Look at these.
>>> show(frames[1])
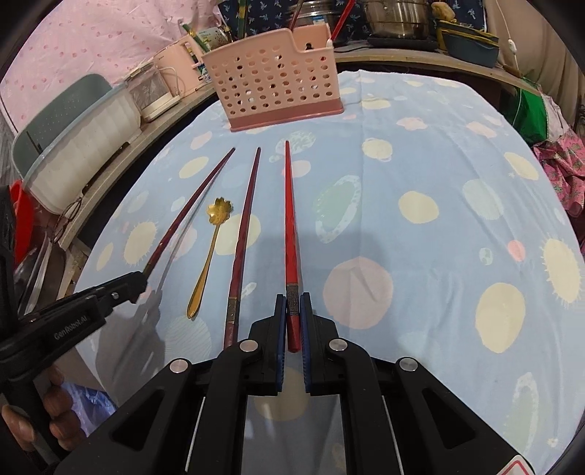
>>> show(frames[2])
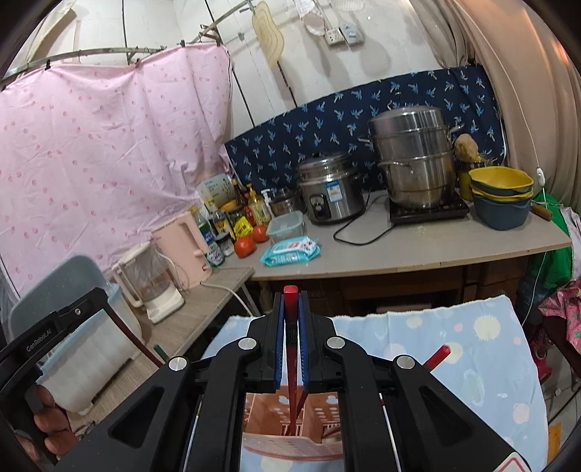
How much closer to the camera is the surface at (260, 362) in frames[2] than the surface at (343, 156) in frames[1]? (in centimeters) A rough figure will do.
15

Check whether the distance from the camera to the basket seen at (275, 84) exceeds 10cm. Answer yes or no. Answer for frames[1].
yes

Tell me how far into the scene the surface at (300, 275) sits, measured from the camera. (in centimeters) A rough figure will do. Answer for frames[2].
65

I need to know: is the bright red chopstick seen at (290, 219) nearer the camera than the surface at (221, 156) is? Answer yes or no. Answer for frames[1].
yes

